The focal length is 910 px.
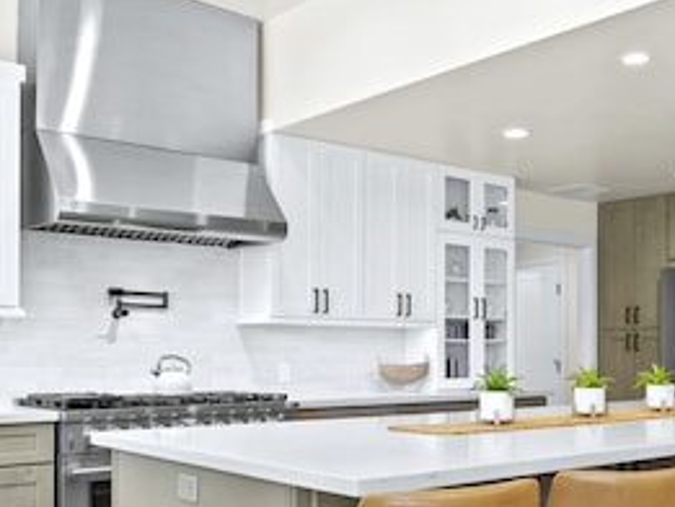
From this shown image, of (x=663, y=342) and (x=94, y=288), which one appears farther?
(x=663, y=342)

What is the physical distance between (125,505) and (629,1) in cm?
242

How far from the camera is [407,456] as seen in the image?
90.6 inches

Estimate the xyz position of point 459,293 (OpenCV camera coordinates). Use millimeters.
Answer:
(844, 284, 6196)

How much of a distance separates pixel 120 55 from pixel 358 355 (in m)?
2.37

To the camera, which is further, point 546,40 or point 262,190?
point 262,190

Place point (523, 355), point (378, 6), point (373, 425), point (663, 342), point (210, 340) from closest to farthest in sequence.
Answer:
point (373, 425) < point (378, 6) < point (210, 340) < point (663, 342) < point (523, 355)

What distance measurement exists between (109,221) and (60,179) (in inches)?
11.3

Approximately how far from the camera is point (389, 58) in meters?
4.34

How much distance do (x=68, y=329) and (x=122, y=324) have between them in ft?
0.99

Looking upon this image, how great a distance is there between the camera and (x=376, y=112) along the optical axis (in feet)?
15.6

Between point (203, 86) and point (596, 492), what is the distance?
3605 mm

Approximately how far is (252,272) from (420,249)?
45.9 inches

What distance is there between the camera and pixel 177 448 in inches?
98.8

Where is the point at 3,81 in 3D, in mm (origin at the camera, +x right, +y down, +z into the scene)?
(-1548, -788, 4485)

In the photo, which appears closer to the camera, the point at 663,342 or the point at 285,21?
the point at 285,21

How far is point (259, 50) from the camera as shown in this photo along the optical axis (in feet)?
17.6

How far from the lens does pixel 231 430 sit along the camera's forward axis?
305 centimetres

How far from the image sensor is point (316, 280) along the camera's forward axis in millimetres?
5390

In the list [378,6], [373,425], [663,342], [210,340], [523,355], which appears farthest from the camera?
[523,355]

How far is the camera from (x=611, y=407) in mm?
4065

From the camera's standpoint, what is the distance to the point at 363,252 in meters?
5.61

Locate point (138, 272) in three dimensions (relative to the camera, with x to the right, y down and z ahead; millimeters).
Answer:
(-1087, 121, 5119)
